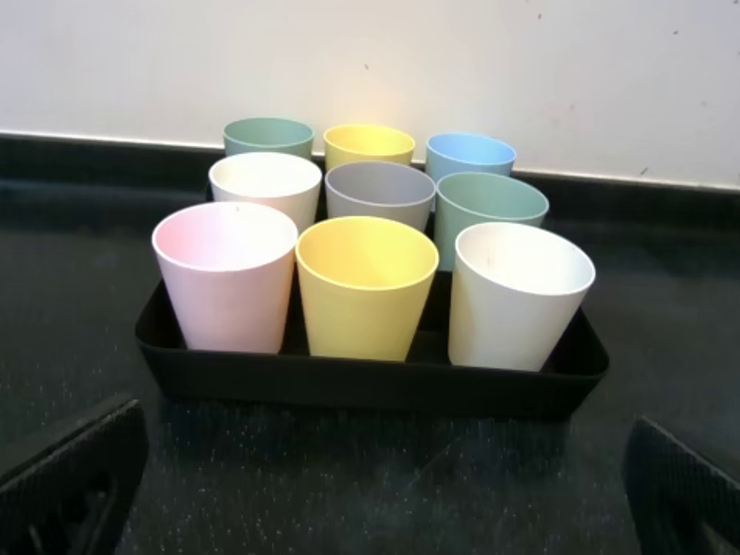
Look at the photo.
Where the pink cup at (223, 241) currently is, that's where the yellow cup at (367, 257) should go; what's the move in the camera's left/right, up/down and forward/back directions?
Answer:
Left: 87 mm, up: 10 mm, forward: 5 mm
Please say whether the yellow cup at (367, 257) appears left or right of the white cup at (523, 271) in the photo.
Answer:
Left
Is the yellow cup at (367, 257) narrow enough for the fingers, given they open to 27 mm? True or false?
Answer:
False
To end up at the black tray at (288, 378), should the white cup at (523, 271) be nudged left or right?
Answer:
Left
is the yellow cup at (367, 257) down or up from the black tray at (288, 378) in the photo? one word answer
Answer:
Up
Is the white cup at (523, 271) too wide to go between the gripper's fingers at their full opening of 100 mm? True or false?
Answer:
False
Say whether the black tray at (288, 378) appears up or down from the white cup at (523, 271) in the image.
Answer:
Down
